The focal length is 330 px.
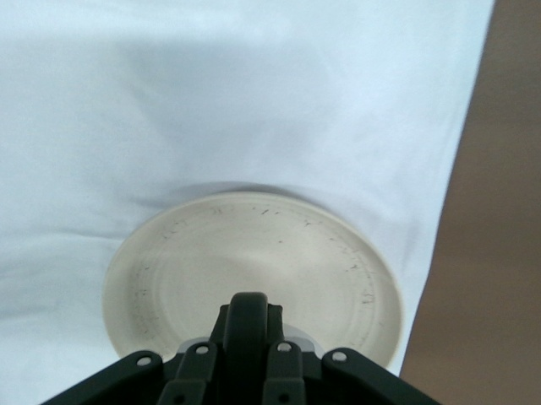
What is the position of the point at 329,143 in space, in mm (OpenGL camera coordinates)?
(37, 40, -216)

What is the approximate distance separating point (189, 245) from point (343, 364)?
163mm

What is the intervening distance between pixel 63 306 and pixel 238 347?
0.238 meters

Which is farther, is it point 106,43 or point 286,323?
point 286,323

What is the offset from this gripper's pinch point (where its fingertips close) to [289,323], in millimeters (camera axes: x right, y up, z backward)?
(25, -39, -104)

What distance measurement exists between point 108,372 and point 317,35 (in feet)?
0.638

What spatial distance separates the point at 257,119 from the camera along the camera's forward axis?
213 millimetres

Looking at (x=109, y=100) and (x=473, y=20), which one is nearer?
(x=473, y=20)

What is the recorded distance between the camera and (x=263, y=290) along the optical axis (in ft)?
0.845

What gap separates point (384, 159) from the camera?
219 millimetres

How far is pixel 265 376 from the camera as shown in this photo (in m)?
0.108

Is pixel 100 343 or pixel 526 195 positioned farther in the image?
pixel 100 343

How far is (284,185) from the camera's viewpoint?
230 millimetres

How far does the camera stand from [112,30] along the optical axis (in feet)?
0.647

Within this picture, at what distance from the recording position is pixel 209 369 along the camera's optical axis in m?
0.105

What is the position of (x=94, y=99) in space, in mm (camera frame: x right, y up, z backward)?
(-118, 69, -214)

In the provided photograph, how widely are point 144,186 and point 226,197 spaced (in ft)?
0.209

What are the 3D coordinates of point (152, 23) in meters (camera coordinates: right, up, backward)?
(-0.072, 0.109, -0.194)

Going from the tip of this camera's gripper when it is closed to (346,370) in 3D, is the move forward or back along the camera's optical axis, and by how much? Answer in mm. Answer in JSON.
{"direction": "back", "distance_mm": 62}

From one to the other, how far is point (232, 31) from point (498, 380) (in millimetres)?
367

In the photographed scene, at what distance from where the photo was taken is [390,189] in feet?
0.741

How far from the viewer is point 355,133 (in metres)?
0.213

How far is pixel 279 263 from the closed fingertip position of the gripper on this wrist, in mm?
86

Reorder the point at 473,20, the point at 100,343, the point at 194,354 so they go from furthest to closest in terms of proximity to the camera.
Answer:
the point at 100,343, the point at 473,20, the point at 194,354

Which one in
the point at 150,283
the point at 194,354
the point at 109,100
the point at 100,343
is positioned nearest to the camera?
the point at 194,354

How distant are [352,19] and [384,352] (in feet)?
0.807

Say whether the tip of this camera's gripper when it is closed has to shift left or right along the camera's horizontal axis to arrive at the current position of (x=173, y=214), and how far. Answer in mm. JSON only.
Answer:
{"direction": "left", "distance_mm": 57}
